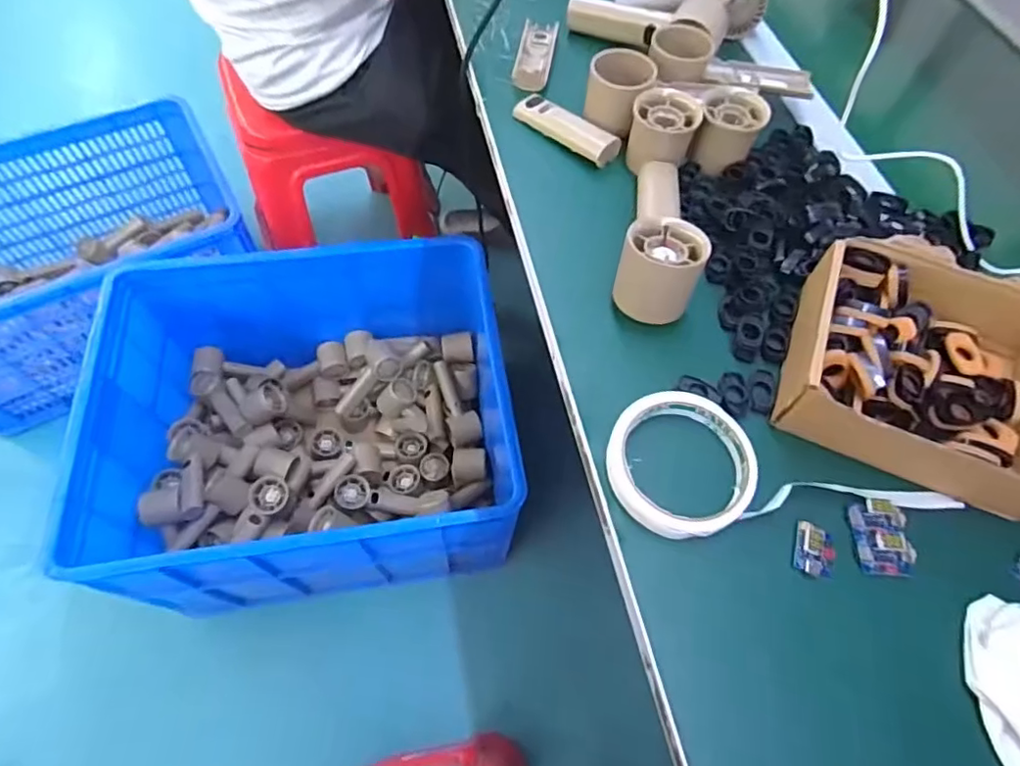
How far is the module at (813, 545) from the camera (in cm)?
35.2
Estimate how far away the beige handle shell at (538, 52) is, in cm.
59.1
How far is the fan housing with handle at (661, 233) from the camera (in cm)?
44.8
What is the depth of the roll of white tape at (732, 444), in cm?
36.8
